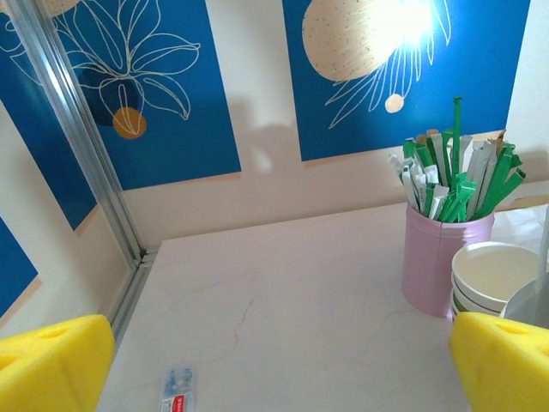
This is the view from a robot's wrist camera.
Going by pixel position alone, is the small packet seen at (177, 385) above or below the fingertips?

In the shot, the small packet seen at (177, 385) is below the fingertips.

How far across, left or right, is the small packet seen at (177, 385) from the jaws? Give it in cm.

Just about 12.4 centimetres left.

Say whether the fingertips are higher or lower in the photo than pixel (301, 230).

In the photo, the fingertips appear lower than pixel (301, 230).

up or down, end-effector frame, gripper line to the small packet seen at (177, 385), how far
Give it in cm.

Jog 31.0 centimetres down.

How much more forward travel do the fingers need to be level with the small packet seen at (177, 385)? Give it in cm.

The small packet seen at (177, 385): 20.8 centimetres.

